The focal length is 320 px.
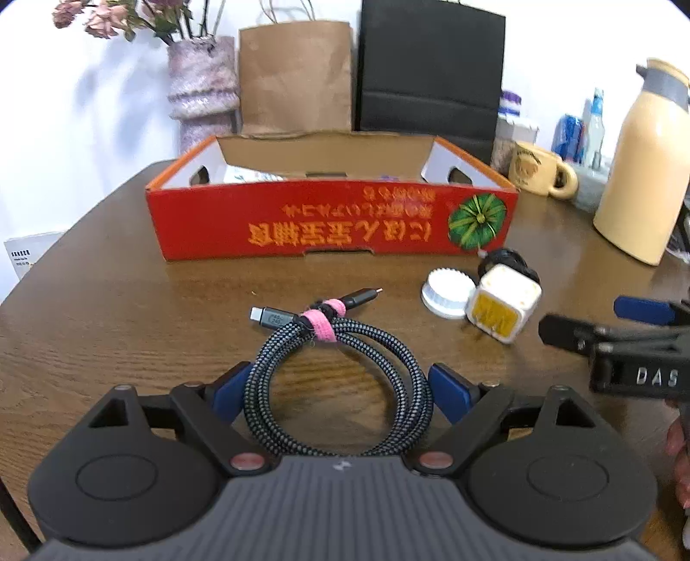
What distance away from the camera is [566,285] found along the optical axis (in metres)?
0.261

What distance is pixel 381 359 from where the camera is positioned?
16.5cm

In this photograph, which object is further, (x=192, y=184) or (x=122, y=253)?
(x=192, y=184)

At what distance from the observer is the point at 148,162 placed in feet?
1.954

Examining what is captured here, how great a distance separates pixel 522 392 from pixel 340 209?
187 mm

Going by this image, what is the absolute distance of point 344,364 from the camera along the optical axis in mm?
184

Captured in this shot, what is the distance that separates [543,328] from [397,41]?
19.41 inches

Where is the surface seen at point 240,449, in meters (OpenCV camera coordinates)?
(-0.023, 0.036, 0.064)

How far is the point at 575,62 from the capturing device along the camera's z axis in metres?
0.474

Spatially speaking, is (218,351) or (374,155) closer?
(218,351)

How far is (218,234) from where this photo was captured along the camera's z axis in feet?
0.826

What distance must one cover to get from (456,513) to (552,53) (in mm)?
854

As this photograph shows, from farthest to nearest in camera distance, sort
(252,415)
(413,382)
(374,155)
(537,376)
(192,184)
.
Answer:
(374,155)
(192,184)
(537,376)
(413,382)
(252,415)

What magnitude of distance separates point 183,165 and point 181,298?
155mm

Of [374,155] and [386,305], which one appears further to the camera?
[374,155]

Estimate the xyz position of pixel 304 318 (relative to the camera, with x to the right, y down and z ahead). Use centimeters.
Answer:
(-2.0, 1.6, 16.3)

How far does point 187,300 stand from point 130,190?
0.354 meters

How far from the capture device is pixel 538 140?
0.616 metres

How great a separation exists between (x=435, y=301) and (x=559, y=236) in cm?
26.7

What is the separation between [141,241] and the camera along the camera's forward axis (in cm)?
29.4

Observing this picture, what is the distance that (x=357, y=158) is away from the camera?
0.441 metres

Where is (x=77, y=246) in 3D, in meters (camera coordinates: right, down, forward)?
(-0.322, -0.051, 0.290)

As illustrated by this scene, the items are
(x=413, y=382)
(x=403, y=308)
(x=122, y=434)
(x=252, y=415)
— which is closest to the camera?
(x=122, y=434)
